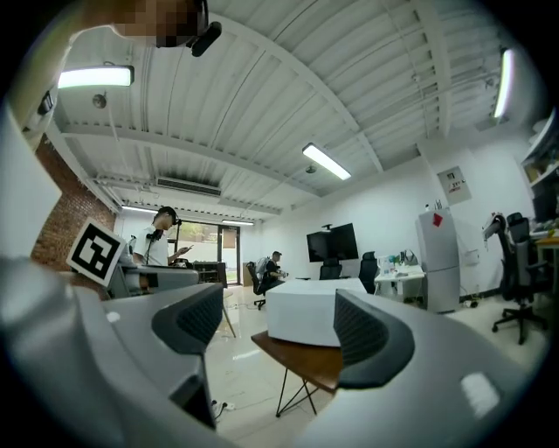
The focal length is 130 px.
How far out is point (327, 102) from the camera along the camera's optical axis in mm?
1569

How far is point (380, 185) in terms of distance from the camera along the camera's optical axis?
9.165 feet

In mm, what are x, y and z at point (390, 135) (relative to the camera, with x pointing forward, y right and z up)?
(1890, 2174, 1581)

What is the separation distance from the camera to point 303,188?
3.544 meters

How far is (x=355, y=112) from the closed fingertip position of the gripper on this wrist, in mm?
2625

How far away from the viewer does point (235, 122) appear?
1.844 meters

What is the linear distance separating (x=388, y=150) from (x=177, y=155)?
459.4 centimetres

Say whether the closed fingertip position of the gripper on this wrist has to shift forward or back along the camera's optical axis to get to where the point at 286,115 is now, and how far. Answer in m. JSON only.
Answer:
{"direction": "forward", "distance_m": 1.696}

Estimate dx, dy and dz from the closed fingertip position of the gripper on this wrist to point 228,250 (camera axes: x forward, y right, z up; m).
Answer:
(5.065, -2.125, -1.384)

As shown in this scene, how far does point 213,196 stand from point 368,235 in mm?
4173

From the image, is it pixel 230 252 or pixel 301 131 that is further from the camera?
pixel 230 252

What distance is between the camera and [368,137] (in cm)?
204.5

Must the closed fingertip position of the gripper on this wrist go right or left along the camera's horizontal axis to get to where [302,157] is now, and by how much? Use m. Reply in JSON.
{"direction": "right", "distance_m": 0.494}

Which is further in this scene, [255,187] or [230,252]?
[230,252]

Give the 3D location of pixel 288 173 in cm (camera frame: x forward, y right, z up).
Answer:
(314.6, 21.5, 103.5)

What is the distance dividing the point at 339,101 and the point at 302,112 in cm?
58.1

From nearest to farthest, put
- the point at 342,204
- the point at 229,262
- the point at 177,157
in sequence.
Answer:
1. the point at 177,157
2. the point at 342,204
3. the point at 229,262

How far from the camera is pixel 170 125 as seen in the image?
164.8cm

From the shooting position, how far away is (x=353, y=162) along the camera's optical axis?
2691 millimetres

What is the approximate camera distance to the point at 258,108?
5.448ft

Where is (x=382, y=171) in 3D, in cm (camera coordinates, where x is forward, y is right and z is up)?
(276.9, 258.8, 111.3)

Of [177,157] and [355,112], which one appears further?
[177,157]

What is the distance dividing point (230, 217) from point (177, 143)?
3699 mm

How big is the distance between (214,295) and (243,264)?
5470mm

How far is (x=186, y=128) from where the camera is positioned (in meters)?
1.780

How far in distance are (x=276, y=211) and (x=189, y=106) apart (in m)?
4.107

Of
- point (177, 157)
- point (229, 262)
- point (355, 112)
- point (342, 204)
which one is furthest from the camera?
point (229, 262)
